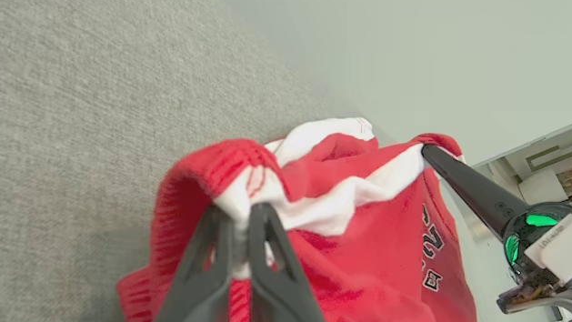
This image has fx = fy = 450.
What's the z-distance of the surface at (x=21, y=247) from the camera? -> 105 mm.
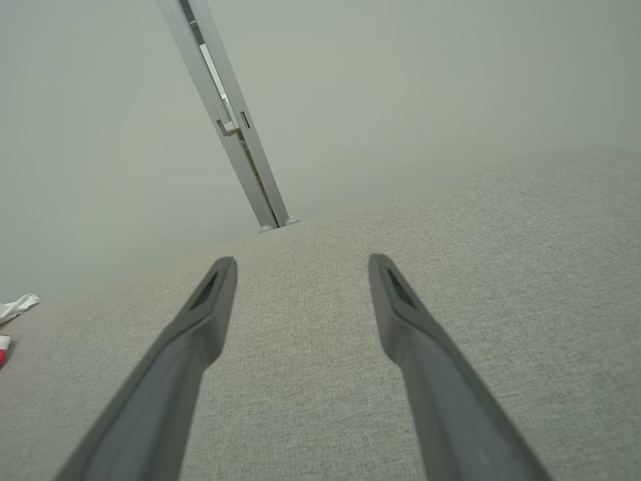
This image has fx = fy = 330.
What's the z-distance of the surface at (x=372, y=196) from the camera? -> 774 mm.
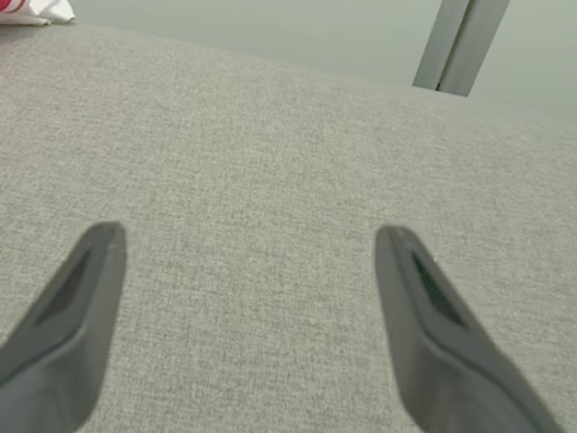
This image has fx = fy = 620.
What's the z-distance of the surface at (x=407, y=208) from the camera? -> 324 mm.
